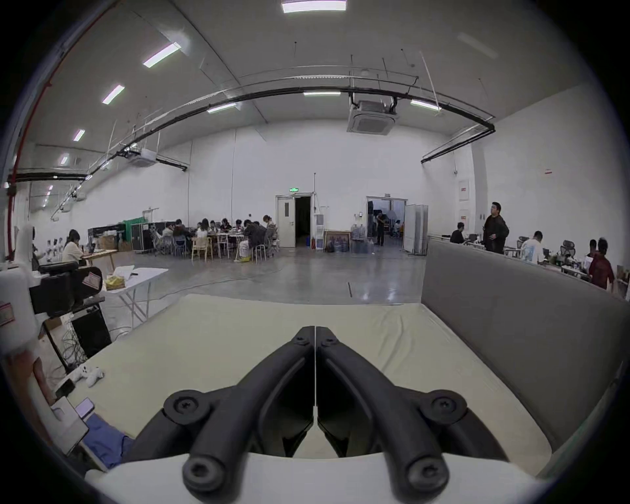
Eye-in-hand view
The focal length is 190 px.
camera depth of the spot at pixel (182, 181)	7.14 m.
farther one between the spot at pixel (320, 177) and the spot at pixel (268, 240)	The spot at pixel (320, 177).
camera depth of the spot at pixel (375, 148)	6.56 m.
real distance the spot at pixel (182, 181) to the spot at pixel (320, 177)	6.62 m.
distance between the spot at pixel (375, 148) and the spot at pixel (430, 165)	2.55 m.
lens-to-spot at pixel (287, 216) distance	7.30 m.
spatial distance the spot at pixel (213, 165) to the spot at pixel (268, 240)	4.96 m.
